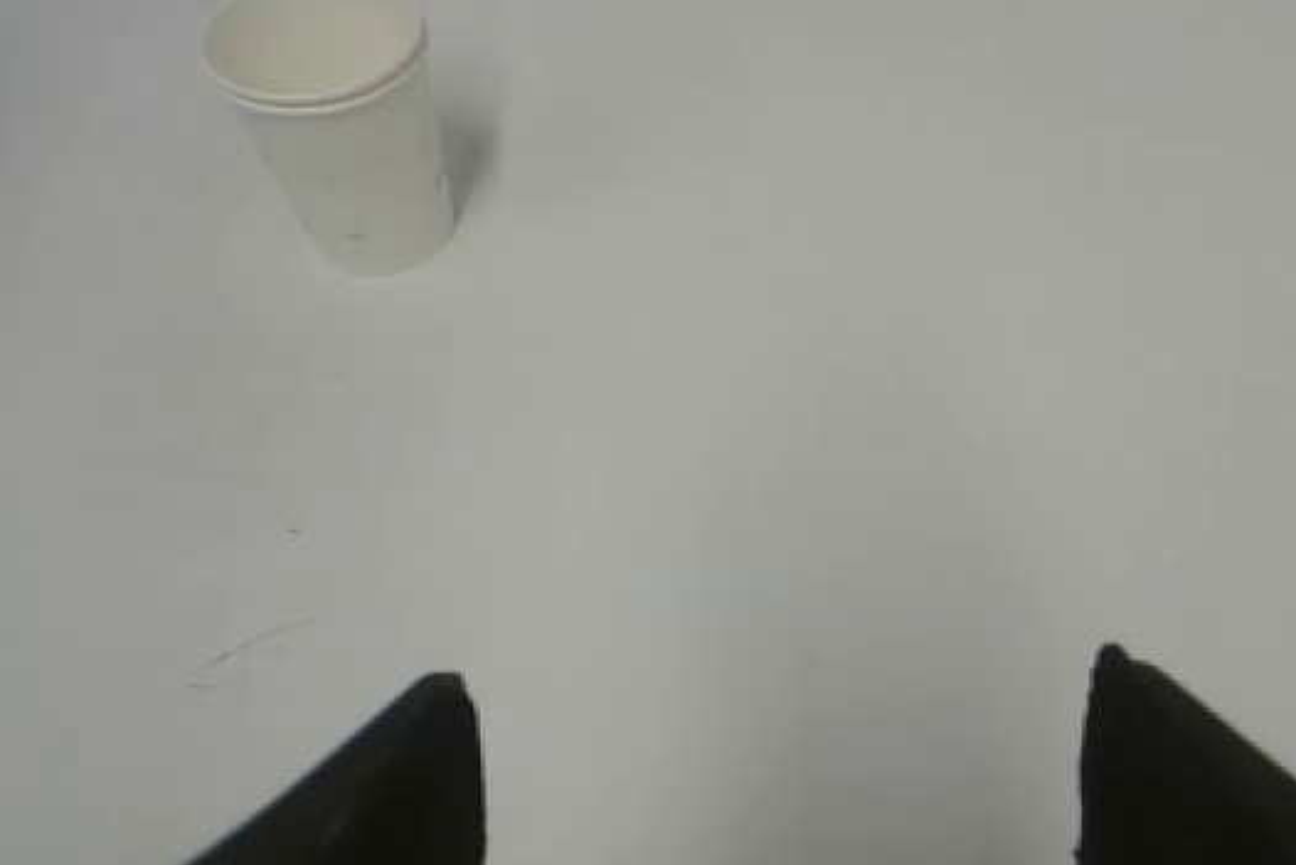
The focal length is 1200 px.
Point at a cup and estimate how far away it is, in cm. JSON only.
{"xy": [341, 124], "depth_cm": 39.2}
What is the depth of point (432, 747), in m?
0.106
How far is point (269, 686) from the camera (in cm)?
35.9
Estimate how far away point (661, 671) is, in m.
0.363
